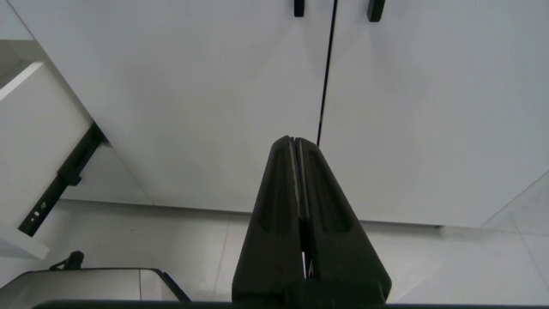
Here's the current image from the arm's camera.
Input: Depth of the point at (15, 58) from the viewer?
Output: 40.8 cm.
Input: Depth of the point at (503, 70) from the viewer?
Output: 38.8 cm.
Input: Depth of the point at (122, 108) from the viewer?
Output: 47.3 cm.
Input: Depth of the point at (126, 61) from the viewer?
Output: 39.9 cm.
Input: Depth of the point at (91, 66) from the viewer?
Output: 41.1 cm.
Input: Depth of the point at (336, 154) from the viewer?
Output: 53.3 cm.
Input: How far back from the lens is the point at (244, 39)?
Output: 36.3 cm.
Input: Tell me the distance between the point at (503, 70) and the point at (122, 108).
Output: 58.4 cm.
